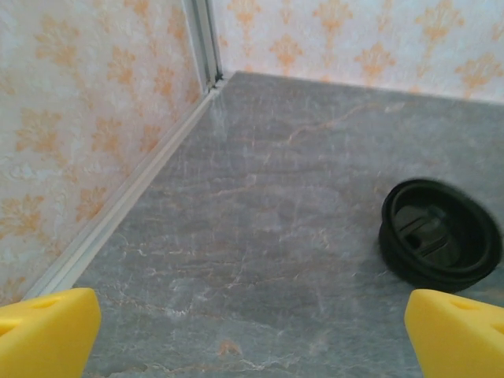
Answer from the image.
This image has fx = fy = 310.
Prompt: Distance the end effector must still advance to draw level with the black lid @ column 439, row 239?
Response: approx. 14.6 cm

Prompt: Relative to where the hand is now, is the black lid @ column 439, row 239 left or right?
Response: right

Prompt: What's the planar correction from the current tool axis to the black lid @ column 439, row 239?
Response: right 15.6 cm / down 7.7 cm

